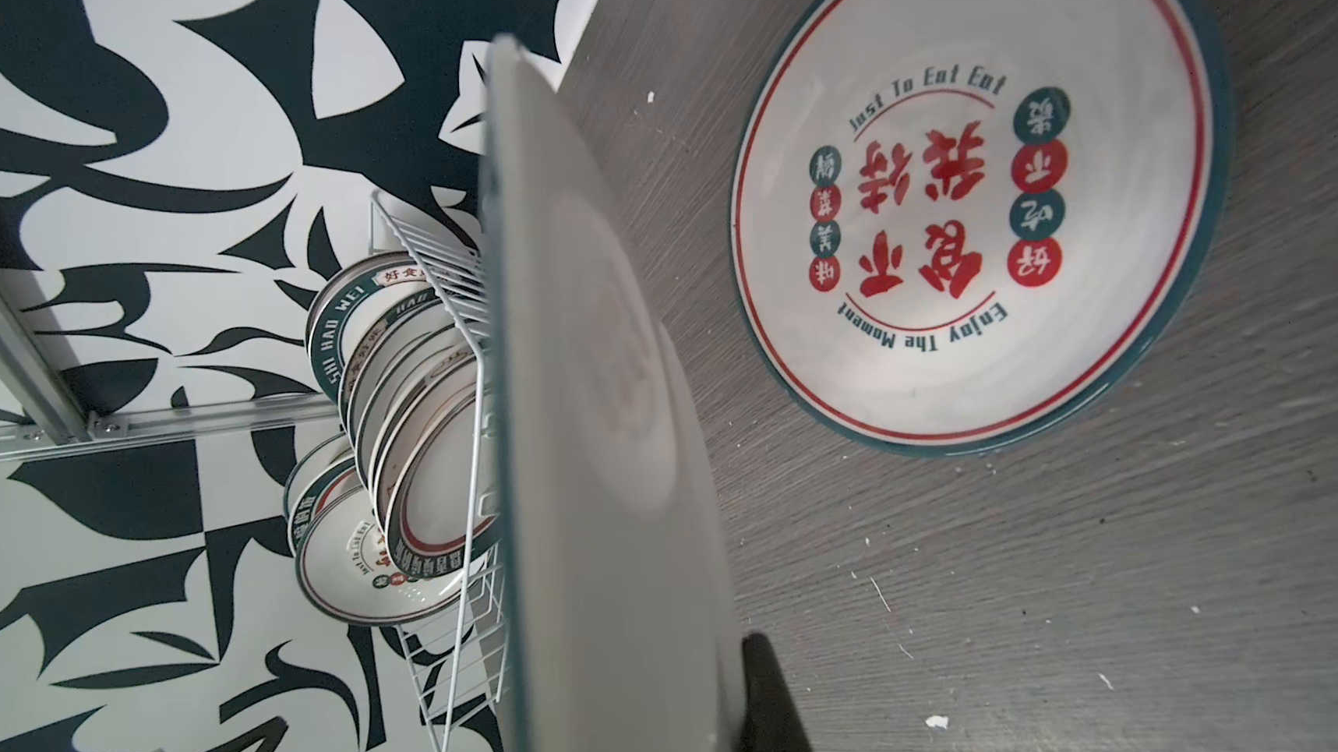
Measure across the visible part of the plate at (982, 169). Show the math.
True size ~ 19.2 cm
Edge pixels: (775, 65), (1188, 289)
Size in the image = sqrt((1188 - 775)**2 + (289 - 65)**2) = 470 px
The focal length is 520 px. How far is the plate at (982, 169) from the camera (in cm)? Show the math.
Depth = focal length * true size / size in the image = 520 * 19.2 / 470 = 21.2 cm
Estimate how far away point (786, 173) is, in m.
0.265
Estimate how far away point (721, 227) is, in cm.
33.4
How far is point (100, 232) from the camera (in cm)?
47.2
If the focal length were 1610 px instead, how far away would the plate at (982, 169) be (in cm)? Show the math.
Depth = focal length * true size / size in the image = 1610 * 19.2 / 470 = 65.8 cm
